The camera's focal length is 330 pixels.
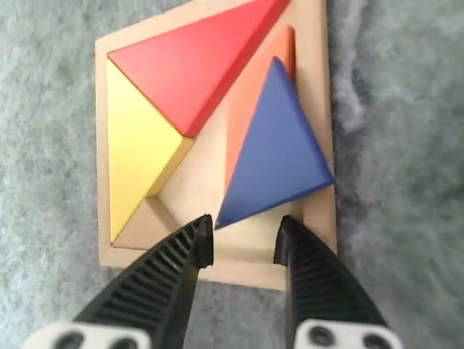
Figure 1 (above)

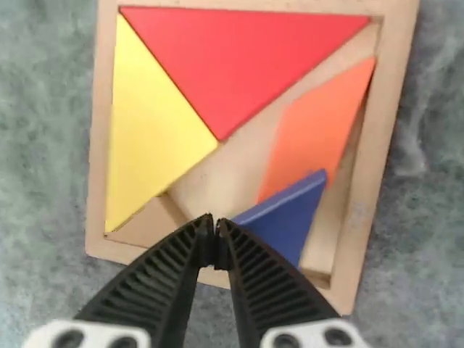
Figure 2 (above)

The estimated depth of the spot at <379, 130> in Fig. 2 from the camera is 117 mm.
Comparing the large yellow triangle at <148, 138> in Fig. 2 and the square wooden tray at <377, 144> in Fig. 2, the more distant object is the large yellow triangle.
